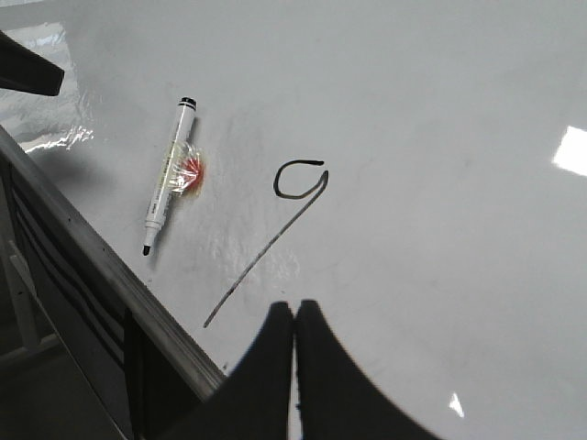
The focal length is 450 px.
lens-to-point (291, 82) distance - 37.5 cm.
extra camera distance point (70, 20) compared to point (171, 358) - 26.0 cm.
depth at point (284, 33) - 39.7 cm.
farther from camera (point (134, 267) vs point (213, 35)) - Point (213, 35).
